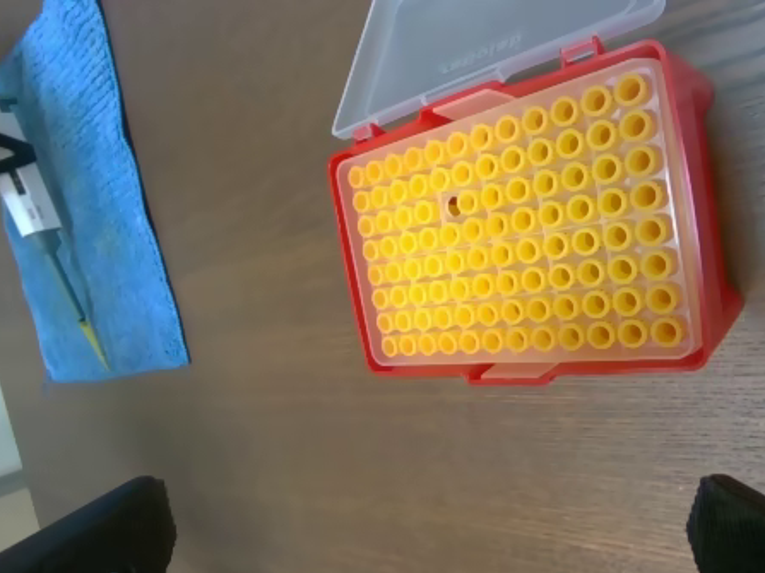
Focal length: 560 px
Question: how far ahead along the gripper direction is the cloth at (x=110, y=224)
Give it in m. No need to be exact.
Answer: 0.35

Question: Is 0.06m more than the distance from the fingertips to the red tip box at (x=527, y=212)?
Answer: no

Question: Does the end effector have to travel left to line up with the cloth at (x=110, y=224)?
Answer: yes

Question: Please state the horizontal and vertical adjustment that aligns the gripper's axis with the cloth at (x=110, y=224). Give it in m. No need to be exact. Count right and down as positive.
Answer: (-0.26, 0.08)

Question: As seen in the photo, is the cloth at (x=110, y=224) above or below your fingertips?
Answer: above

